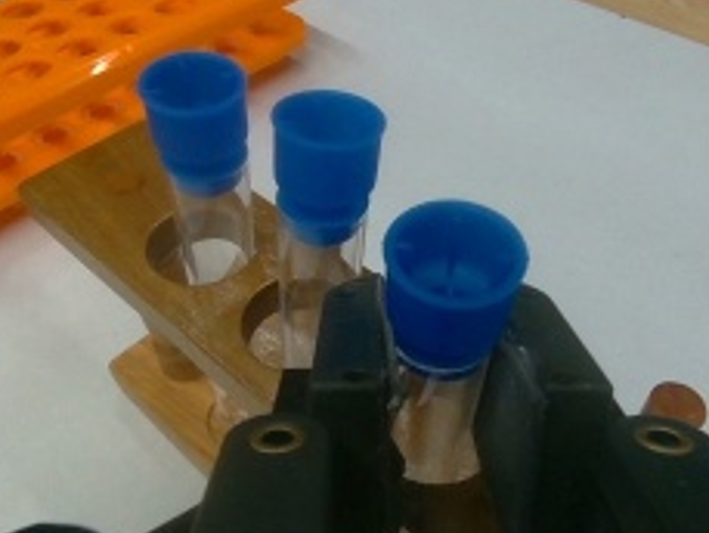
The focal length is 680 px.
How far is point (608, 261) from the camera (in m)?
0.247
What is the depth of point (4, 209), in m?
0.269
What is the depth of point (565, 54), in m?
0.340
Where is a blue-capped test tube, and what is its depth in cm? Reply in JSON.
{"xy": [453, 246], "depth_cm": 8.0}
